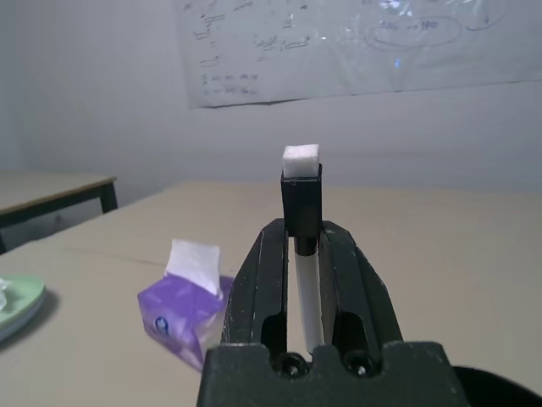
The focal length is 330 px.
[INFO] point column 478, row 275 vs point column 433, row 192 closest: point column 478, row 275
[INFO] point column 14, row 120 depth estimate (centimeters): 220.1
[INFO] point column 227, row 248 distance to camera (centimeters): 65.5
